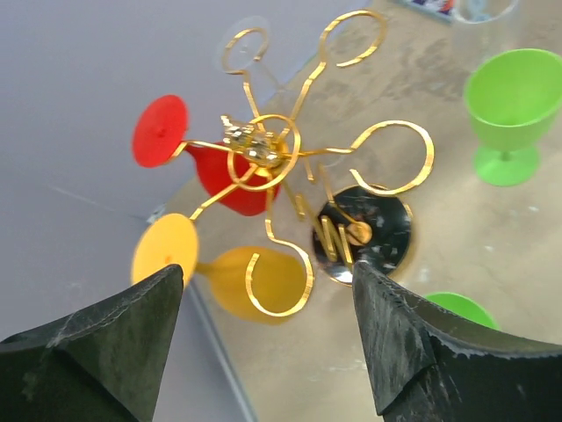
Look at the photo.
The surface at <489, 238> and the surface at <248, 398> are 42.4cm apart.
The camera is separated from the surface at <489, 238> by 43.8cm.
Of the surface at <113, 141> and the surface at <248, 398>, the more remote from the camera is the surface at <113, 141>.
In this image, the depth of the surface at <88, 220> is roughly 62.6cm.
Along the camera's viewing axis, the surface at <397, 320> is 9.2cm out.
